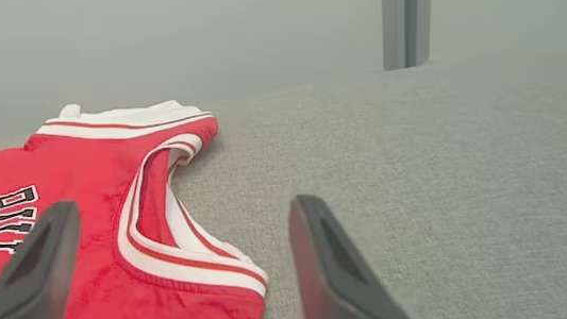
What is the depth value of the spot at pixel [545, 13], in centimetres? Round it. 80 centimetres.
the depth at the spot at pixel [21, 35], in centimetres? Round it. 70 centimetres.
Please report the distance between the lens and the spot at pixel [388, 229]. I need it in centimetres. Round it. 29 centimetres.
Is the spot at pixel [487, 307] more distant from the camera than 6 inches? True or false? True.
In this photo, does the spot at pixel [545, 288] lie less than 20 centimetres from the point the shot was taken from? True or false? False.
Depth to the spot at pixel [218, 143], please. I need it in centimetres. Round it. 39 centimetres.
